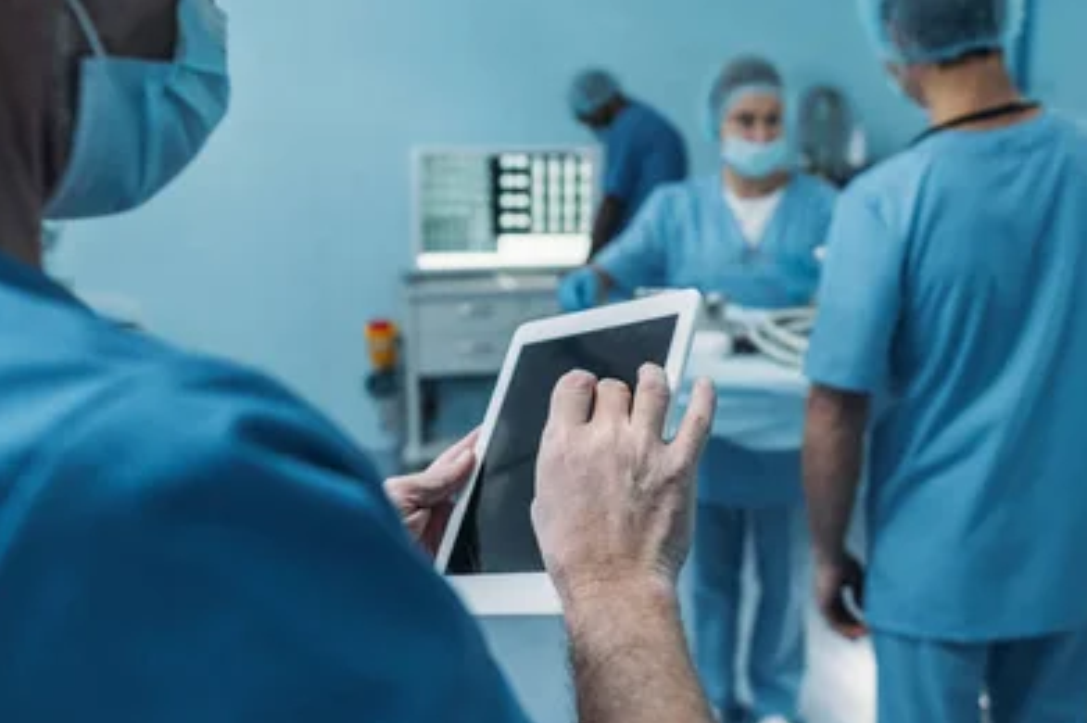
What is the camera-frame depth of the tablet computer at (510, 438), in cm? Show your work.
Edges: (624, 301), (512, 616)
Actual size parallel to the image plane ~ 23.9 cm
Size in pixels = sqrt((624 - 512)**2 + (616 - 301)**2) = 334 px
Focal length ~ 1130 px
Depth = focal length * actual size / size in pixels = 1130 * 23.9 / 334 = 80.9 cm
